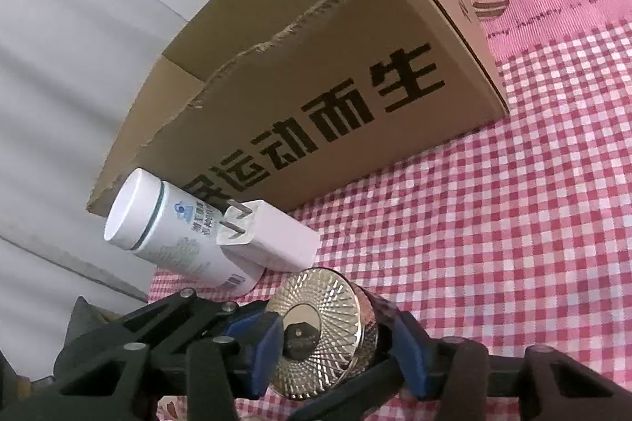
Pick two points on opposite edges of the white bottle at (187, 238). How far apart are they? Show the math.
True size ≈ 5.1 cm
Edges: (171, 271), (205, 202)
Apparent size = √((205 - 171)² + (271 - 202)²) = 77 px
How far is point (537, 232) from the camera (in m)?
0.164
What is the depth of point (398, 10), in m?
0.144
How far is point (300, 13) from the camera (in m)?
0.362
